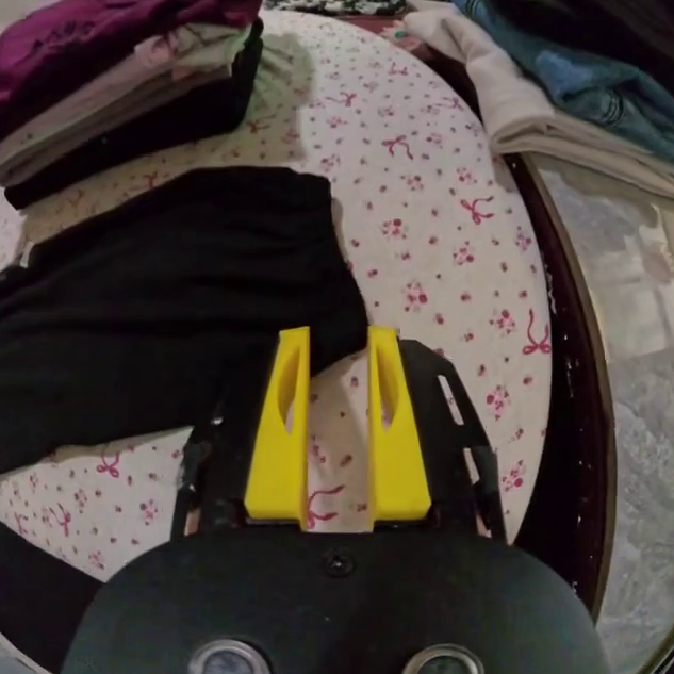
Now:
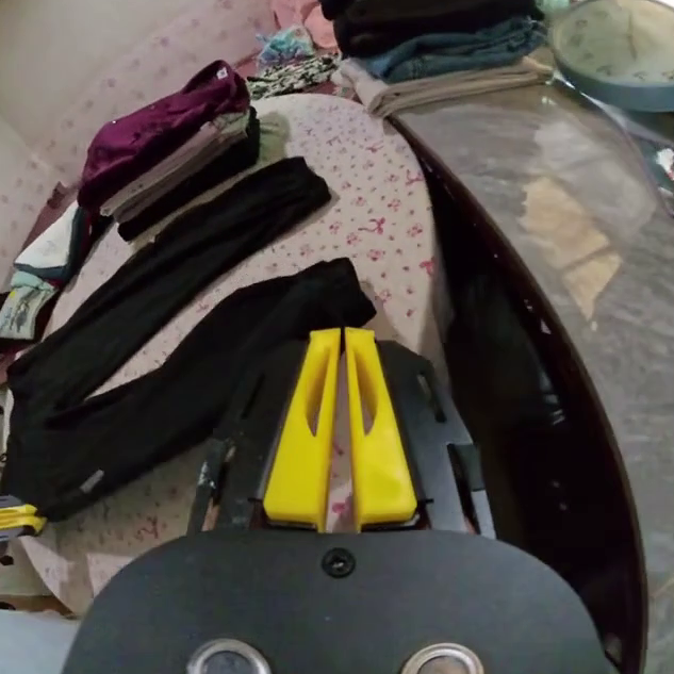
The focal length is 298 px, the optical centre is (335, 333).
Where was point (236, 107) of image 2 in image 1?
[228, 15]
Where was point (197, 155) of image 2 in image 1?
[127, 98]
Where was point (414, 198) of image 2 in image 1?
[530, 392]
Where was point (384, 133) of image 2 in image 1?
[495, 180]
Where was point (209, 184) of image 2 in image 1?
[143, 149]
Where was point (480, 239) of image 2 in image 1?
[573, 477]
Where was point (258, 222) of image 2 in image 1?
[215, 321]
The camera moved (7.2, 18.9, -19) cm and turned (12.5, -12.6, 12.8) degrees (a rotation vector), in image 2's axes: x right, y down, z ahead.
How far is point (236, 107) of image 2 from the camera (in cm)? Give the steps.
In image 1: (228, 15)
Lens distortion: too large to triangulate
Depth by eye ~ 39.1 cm
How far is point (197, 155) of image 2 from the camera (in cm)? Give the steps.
In image 1: (127, 98)
Lens distortion: too large to triangulate
Depth by eye ~ 42.4 cm
